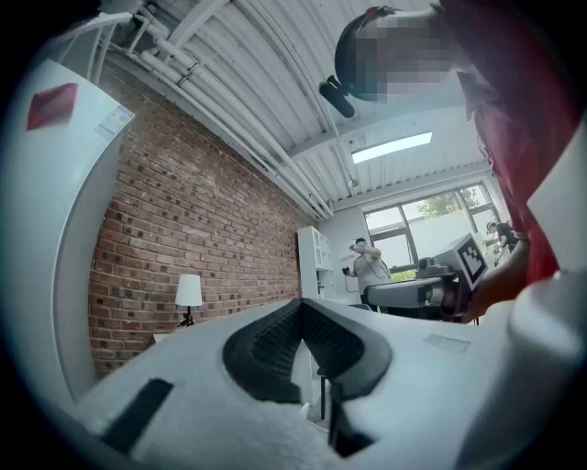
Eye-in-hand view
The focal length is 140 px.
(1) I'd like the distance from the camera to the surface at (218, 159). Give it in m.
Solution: Roughly 1.260m from the viewpoint.
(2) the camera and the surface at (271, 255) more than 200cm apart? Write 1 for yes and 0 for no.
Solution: 0
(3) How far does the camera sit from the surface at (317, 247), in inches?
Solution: 88.7in.
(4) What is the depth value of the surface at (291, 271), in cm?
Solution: I'd estimate 196.4cm.
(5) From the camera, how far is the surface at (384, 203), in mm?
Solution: The depth is 3003mm.
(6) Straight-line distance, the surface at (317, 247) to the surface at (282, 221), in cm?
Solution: I'd say 70.3cm.
